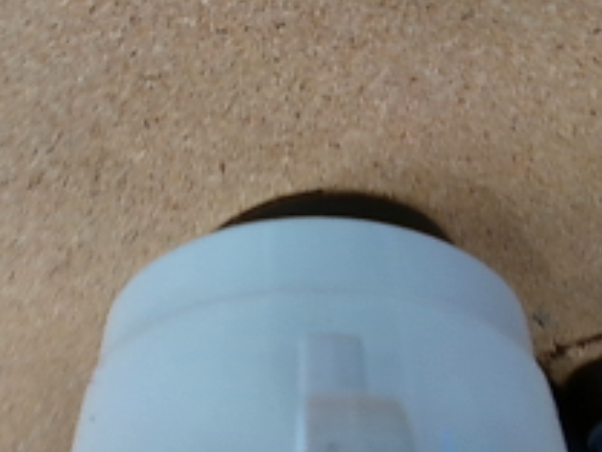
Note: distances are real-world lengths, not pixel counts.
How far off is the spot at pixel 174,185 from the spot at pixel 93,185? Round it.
0.03 meters.
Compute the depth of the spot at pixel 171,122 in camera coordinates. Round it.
0.30 meters.
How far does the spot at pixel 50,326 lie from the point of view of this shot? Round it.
0.37 meters.
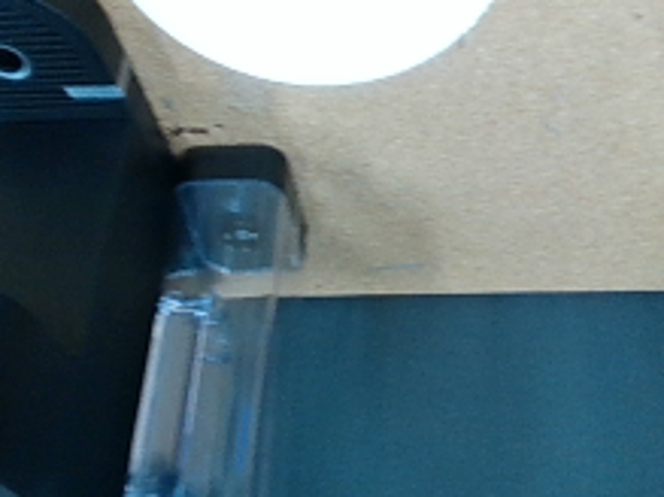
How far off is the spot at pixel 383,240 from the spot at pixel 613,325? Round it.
0.20 meters.
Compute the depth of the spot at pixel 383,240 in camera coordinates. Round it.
0.72 meters.
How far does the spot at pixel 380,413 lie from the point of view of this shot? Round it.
0.74 meters.
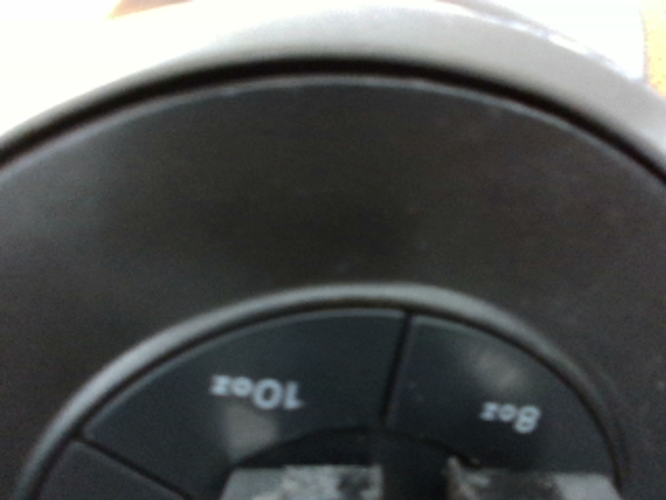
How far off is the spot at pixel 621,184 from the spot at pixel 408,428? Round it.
0.03 meters.
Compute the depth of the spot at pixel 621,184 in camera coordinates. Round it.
0.06 meters.
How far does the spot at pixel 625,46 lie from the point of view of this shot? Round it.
0.07 meters.
